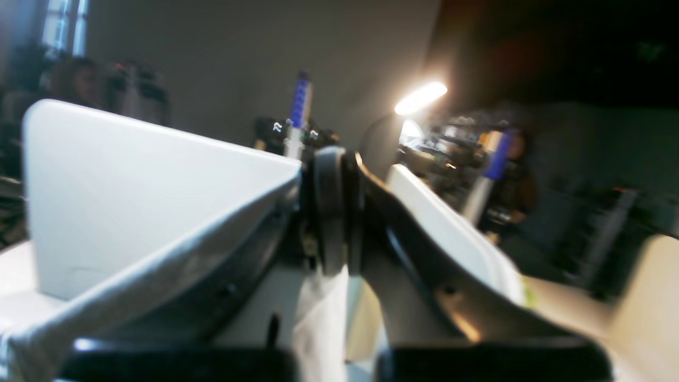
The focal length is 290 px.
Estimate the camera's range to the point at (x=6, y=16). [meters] 1.53 m.
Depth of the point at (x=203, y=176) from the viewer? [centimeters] Roughly 47 cm.
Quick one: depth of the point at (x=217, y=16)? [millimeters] Close to 1880 mm.
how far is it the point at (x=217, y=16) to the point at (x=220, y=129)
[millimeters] Looks like 721 mm.
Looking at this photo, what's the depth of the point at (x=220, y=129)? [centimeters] Roughly 202 cm from the viewpoint.
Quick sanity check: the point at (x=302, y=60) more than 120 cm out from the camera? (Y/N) Y
